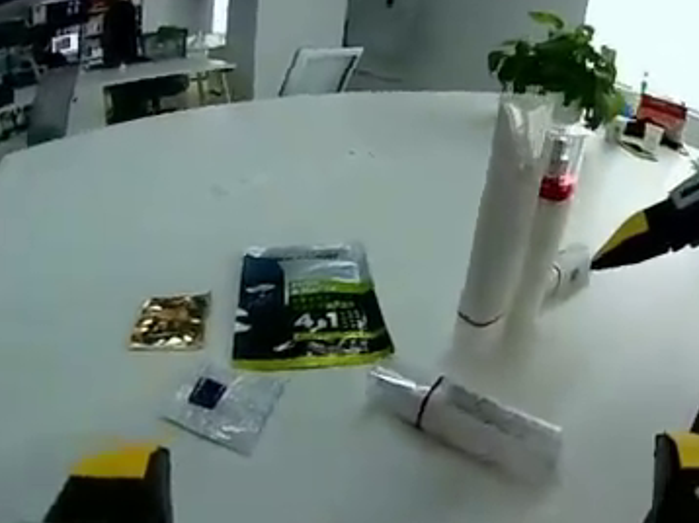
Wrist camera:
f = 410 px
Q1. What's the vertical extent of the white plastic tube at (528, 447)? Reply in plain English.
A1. As it sits, the white plastic tube at (528, 447) is 2.9 centimetres tall.

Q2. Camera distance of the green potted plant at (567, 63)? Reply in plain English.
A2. The image puts the green potted plant at (567, 63) at a depth of 90.4 centimetres.

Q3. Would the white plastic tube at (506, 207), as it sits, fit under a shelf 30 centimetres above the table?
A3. Yes.

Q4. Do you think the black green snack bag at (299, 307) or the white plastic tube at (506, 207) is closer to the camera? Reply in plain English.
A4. Of the black green snack bag at (299, 307) and the white plastic tube at (506, 207), the lower depth value goes to the white plastic tube.

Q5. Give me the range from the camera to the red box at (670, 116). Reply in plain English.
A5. The image puts the red box at (670, 116) at a depth of 137.2 centimetres.

